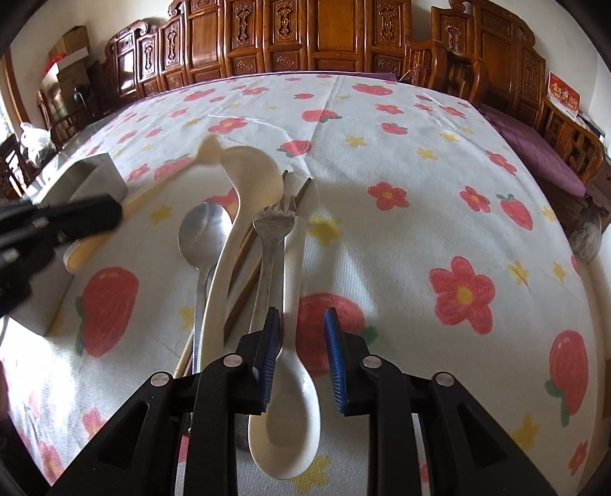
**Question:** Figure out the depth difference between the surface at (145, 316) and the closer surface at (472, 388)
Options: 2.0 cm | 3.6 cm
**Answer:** 3.6 cm

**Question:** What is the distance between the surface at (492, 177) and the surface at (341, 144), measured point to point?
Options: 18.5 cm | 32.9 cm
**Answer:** 18.5 cm

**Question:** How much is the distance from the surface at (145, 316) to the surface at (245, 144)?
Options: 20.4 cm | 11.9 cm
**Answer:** 20.4 cm

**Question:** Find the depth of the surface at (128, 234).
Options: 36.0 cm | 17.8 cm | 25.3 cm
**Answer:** 17.8 cm

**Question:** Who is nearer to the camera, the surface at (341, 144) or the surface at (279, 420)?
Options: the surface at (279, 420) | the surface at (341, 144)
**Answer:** the surface at (279, 420)

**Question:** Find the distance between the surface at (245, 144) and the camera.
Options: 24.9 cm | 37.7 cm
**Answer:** 24.9 cm

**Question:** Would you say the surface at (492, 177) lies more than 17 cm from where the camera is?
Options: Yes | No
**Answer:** Yes

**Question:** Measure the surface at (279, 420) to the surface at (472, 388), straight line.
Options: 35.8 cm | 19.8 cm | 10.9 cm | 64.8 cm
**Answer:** 10.9 cm

